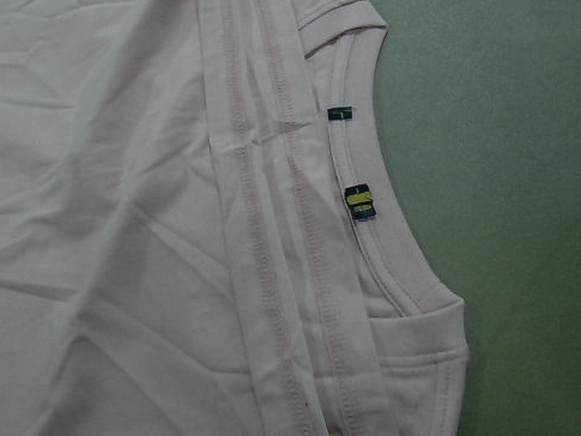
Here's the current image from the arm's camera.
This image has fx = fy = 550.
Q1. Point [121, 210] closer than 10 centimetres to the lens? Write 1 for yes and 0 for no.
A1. 0

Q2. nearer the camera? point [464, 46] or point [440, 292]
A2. Point [440, 292]

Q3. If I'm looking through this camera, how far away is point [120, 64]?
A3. Around 31.5 centimetres

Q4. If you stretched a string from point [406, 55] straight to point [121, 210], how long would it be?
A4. Around 16.9 centimetres

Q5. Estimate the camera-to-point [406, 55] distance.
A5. Around 28.9 centimetres

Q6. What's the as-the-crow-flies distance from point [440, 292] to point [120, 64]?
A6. Around 21.5 centimetres

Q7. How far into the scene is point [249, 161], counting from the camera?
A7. Around 28.1 centimetres

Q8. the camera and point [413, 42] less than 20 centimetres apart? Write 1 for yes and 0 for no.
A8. 0

